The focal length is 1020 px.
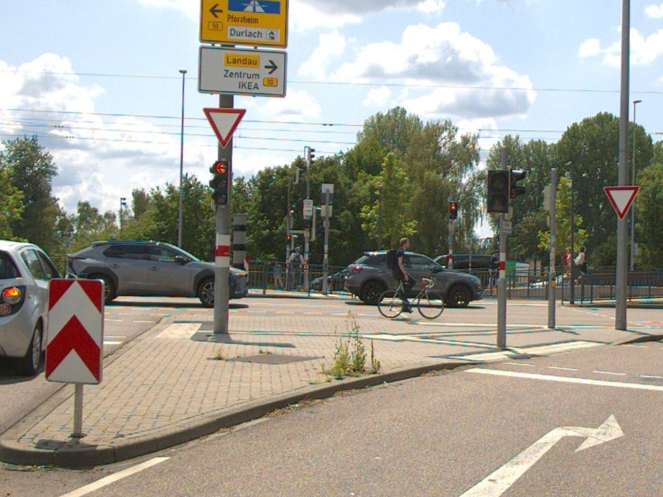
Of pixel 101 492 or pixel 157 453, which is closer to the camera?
pixel 101 492

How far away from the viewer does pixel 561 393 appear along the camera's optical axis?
1222cm

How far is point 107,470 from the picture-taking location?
25.2ft

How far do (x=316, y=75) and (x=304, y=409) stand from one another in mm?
10644

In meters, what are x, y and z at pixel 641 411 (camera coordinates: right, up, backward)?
(3.39, -1.71, -10.90)

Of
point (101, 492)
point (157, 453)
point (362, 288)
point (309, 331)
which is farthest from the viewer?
point (362, 288)

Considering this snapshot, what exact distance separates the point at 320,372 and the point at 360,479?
18.7 ft

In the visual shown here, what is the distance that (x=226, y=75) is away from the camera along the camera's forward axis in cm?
1983

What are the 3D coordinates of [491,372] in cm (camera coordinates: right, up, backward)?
(226, -168, -1434)

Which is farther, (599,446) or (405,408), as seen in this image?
(405,408)

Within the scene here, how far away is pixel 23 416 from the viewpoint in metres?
9.70

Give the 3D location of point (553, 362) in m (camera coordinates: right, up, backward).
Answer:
(3.53, -1.73, -16.00)

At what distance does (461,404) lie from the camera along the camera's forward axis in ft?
36.6

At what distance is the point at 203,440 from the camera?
8.75 meters

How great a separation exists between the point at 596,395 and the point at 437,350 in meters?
5.58

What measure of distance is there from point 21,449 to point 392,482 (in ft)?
9.01

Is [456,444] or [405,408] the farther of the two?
[405,408]

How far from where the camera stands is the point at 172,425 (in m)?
8.83

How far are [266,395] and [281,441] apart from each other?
83.1 inches

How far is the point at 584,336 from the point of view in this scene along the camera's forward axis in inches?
833

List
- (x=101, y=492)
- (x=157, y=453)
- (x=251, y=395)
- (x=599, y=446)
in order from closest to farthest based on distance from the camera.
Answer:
(x=101, y=492), (x=157, y=453), (x=599, y=446), (x=251, y=395)

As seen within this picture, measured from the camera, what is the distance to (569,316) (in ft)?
91.5

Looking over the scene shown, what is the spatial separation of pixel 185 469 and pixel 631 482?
327cm
